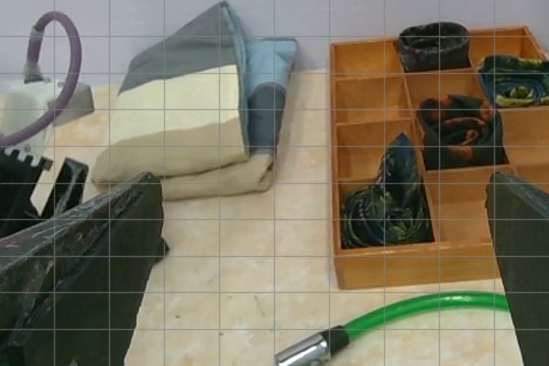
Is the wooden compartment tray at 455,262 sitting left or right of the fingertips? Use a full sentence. Relative to my fingers, the wooden compartment tray at 455,262 is on my right.
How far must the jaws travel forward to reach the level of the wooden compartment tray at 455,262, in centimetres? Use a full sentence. Ignoring sideways offset, the wooden compartment tray at 455,262 is ahead of the fingertips along the gripper's pointing direction by 11.9 centimetres.
